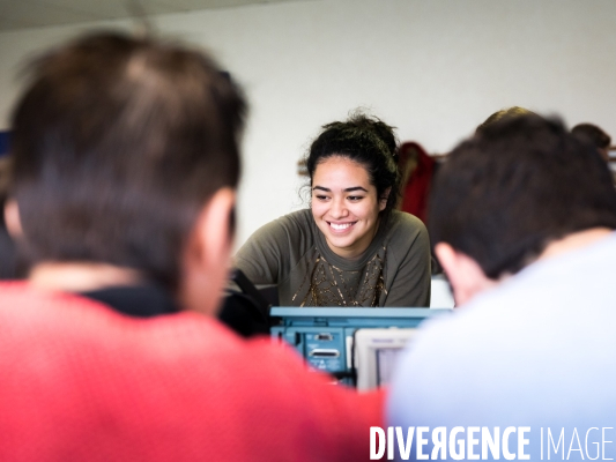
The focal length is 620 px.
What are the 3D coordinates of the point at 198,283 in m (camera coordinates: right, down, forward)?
(-0.09, 0.04, 0.52)

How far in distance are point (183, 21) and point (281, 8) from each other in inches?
25.8

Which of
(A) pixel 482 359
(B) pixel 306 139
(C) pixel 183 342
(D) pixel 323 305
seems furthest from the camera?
(B) pixel 306 139

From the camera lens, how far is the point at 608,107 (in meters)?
3.17

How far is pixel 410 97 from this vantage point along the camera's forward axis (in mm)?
3465

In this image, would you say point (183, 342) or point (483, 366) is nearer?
point (183, 342)

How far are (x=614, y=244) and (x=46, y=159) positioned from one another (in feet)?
1.57

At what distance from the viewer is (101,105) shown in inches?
18.4

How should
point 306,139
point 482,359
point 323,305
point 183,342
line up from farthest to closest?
point 306,139, point 323,305, point 482,359, point 183,342

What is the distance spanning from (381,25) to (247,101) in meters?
3.16

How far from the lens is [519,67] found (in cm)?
327

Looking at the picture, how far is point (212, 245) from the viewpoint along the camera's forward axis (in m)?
0.51

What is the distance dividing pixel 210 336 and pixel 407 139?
10.5ft

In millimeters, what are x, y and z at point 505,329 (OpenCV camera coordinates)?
(163, 81, 508)

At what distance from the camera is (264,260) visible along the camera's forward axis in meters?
1.54

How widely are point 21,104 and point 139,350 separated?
0.22m

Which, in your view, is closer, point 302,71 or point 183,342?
point 183,342

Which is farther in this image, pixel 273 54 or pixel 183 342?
pixel 273 54

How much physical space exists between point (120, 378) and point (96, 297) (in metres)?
0.07

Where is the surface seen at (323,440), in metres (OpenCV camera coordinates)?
(0.01, 0.16, 0.48)

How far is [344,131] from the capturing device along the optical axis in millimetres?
1632

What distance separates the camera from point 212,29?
3840 millimetres

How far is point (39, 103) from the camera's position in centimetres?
48
